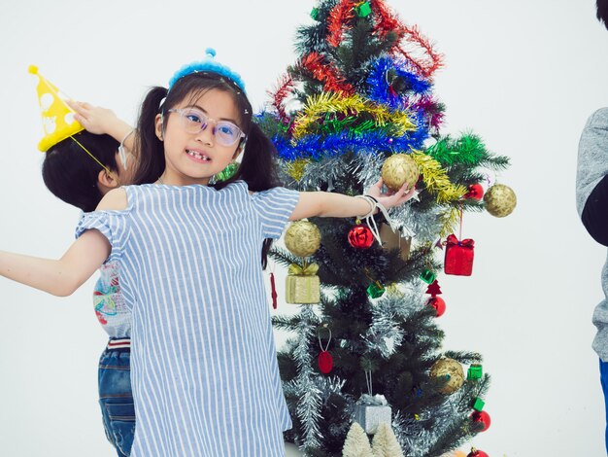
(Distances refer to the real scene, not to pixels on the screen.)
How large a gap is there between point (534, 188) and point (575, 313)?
1.24 ft

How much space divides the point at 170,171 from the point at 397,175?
0.38 m

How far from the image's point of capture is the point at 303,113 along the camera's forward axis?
4.71ft

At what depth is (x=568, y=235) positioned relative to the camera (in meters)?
2.24

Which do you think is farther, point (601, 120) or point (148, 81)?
point (148, 81)

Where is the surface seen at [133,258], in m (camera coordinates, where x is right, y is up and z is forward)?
(-0.22, -0.04, 1.01)

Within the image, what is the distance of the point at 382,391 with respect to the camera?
1521mm

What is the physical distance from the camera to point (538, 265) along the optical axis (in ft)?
7.25

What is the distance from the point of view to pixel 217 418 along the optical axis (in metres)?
1.01

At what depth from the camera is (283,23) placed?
6.96ft

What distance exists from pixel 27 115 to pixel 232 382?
1276 mm

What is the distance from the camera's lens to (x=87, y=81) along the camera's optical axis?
2021mm

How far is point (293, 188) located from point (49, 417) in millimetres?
995

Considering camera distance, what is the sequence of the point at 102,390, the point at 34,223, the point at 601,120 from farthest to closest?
the point at 34,223 → the point at 102,390 → the point at 601,120

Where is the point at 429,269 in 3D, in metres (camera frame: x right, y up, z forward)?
(0.25, -0.08, 1.51)

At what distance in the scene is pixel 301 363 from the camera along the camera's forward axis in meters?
1.51

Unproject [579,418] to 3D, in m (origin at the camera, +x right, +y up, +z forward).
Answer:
(0.79, -0.54, 2.20)

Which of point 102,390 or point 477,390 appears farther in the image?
point 477,390

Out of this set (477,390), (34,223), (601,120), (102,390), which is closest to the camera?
(601,120)

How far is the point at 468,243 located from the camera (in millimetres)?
1436

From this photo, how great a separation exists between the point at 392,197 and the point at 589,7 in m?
1.36

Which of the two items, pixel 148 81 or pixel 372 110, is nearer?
pixel 372 110

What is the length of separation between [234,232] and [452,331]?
127 cm
